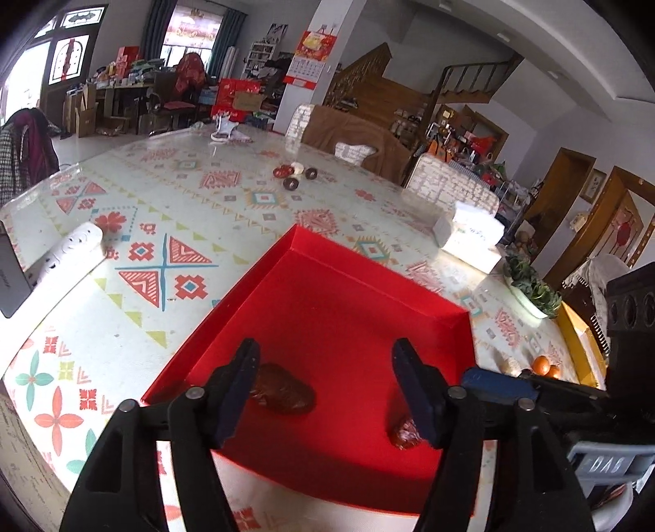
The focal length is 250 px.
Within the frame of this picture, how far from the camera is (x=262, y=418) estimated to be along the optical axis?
14.6cm

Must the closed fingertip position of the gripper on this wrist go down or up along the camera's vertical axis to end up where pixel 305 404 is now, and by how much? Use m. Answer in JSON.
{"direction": "down", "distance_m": 0.051}

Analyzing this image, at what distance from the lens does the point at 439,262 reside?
413 millimetres

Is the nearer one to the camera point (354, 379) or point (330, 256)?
point (354, 379)

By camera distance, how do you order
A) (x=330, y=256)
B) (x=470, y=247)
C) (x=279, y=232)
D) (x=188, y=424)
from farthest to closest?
1. (x=470, y=247)
2. (x=279, y=232)
3. (x=330, y=256)
4. (x=188, y=424)

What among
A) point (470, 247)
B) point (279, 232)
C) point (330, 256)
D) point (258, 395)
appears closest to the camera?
point (258, 395)

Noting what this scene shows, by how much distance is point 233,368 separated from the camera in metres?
0.094

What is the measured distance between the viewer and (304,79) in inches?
75.34

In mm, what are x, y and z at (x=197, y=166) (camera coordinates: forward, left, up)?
(384, 234, 199)

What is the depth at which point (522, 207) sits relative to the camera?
293.7cm

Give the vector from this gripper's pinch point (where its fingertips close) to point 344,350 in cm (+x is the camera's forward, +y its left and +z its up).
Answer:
(8.1, -1.5, -3.0)

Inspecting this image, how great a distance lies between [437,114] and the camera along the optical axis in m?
2.304

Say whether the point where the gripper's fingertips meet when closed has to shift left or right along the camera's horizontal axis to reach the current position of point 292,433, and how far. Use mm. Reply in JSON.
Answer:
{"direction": "left", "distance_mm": 23}

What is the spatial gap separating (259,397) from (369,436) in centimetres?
8.7

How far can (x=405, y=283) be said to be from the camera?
0.272 meters

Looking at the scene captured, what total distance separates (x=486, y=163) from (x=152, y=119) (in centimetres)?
397.7

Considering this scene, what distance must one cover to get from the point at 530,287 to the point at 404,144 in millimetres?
3047

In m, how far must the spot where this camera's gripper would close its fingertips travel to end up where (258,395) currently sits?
0.064

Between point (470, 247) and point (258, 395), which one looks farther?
point (470, 247)

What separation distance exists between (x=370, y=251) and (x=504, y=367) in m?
0.253

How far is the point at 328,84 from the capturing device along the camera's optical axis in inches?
83.73

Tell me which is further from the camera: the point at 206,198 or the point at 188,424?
the point at 206,198

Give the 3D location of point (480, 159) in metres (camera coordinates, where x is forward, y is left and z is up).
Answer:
(2.457, -1.914, 1.448)

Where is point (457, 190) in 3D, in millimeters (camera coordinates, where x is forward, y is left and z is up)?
(847, -508, 334)

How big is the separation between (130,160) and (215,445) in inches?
20.44

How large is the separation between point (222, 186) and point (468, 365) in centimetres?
41.1

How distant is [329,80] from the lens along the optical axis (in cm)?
208.5
